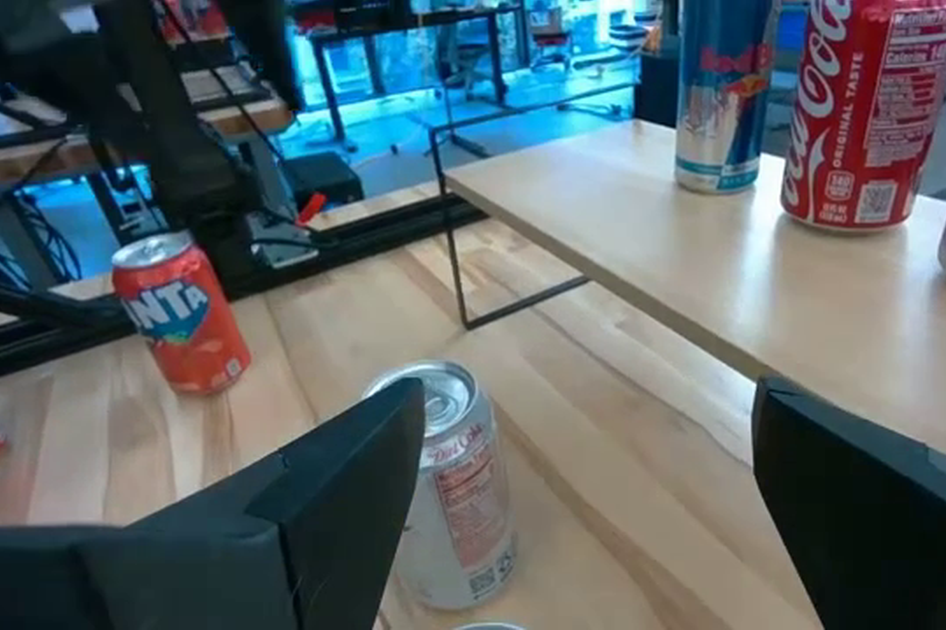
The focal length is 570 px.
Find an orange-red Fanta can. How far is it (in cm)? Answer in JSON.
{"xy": [181, 313], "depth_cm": 42.5}
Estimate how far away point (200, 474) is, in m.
0.395
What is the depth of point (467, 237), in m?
0.689
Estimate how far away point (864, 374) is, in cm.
20.8
